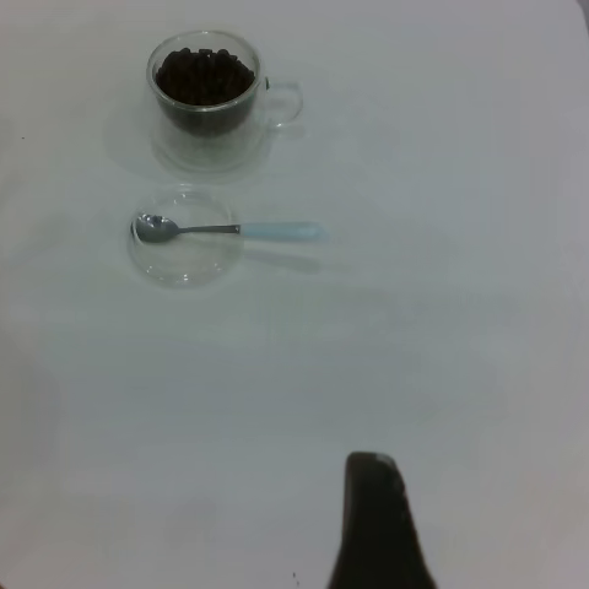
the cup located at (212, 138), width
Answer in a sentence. The cup located at (212, 138) measures 11.3 cm across.
